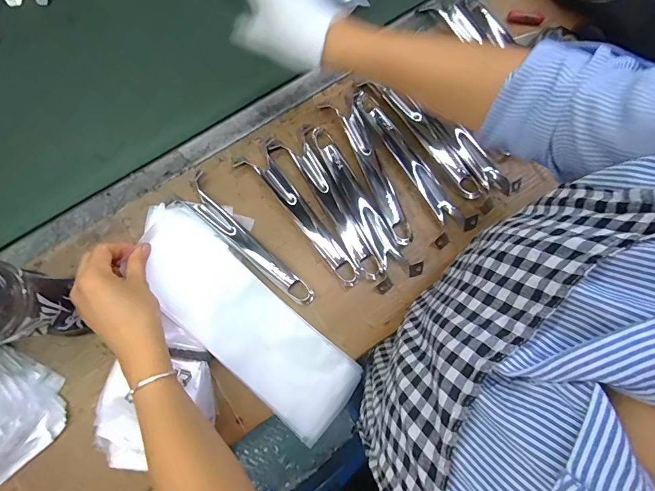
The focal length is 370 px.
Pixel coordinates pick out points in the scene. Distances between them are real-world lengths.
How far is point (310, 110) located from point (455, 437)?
0.42 metres

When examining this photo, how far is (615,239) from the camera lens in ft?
0.74

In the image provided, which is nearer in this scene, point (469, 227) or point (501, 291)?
point (501, 291)

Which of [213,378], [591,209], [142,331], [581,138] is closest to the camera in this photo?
[591,209]

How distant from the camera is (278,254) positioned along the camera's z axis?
469 mm

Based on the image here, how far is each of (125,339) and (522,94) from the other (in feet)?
1.36

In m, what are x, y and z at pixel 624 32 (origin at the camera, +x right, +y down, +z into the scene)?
(0.391, -0.282, 0.520)

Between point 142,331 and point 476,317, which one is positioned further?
point 142,331

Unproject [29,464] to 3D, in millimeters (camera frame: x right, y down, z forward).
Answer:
(-332, 244, 394)

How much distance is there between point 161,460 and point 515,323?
301 mm

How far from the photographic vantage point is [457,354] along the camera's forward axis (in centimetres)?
25.5

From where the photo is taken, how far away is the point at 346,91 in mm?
509

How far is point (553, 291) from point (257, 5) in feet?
1.19

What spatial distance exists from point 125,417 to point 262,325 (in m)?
0.17

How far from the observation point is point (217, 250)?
0.43 meters

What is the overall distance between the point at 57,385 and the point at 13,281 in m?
0.19

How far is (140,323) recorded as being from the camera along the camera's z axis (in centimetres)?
34.0

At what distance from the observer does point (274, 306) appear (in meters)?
0.45

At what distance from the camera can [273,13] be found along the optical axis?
14.40 inches

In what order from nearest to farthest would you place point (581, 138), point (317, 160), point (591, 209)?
1. point (591, 209)
2. point (581, 138)
3. point (317, 160)

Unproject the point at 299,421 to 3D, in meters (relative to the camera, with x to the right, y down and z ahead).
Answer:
(-0.033, 0.202, 0.428)

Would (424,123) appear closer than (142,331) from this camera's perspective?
No

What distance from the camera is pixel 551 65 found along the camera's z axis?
0.33m
